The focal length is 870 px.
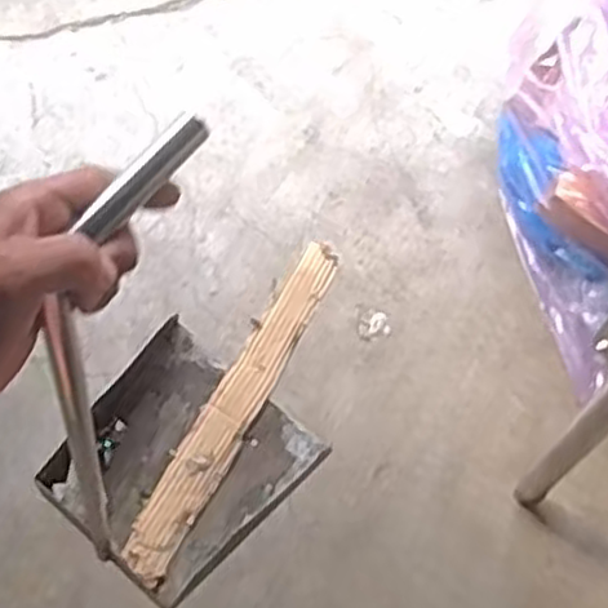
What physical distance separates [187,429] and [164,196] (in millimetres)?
707

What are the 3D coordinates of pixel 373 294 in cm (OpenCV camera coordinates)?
(13.6, -2.4, 179.4)

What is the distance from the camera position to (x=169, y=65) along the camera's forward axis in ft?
6.678

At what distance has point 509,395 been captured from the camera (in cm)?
173.7

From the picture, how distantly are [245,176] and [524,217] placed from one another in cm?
59.6

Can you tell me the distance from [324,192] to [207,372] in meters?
0.856

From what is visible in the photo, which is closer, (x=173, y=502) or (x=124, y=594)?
(x=173, y=502)

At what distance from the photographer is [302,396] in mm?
1687

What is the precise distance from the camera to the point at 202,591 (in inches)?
59.83

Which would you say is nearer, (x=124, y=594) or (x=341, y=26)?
(x=124, y=594)

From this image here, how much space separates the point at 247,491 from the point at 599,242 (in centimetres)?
91.9

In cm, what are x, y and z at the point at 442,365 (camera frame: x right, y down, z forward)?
(26.3, 11.4, 175.8)

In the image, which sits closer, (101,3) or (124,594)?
(124,594)

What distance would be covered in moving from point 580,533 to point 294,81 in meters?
1.119

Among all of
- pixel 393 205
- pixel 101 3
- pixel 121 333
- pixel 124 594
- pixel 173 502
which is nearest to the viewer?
pixel 173 502

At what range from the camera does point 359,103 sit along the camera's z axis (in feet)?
6.596

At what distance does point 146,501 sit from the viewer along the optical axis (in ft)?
3.480

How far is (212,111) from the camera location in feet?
6.488

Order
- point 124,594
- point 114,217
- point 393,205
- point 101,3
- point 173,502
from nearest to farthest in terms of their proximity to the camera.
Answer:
point 114,217
point 173,502
point 124,594
point 393,205
point 101,3

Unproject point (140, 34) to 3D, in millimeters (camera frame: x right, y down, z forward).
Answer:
(-405, -666, 2068)

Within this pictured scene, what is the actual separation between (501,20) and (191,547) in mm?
1619

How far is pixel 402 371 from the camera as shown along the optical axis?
1742mm

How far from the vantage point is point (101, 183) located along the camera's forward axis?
16.22 inches
